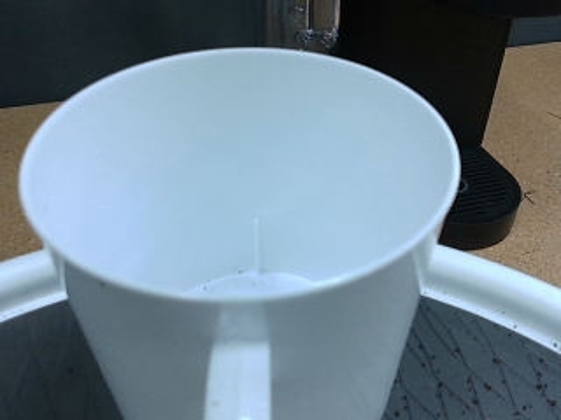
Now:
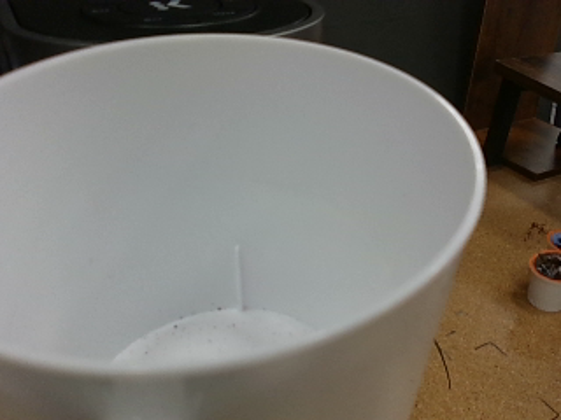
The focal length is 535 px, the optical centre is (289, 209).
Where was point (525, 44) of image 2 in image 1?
out of view
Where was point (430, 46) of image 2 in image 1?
out of view
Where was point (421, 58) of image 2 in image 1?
out of view
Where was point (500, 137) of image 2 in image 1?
out of view
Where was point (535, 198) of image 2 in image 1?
out of view
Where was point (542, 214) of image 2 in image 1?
out of view
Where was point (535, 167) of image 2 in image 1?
out of view
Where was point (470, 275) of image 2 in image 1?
out of view
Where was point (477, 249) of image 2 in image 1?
out of view
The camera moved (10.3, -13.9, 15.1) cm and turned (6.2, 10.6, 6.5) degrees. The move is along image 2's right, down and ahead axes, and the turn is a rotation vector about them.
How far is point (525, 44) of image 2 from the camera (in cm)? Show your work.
Match in image 1: out of view, so can't triangulate
Depth by eye ~ 82.9 cm
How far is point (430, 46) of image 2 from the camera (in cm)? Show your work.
Match in image 1: out of view, so can't triangulate
Depth by eye ~ 77.7 cm
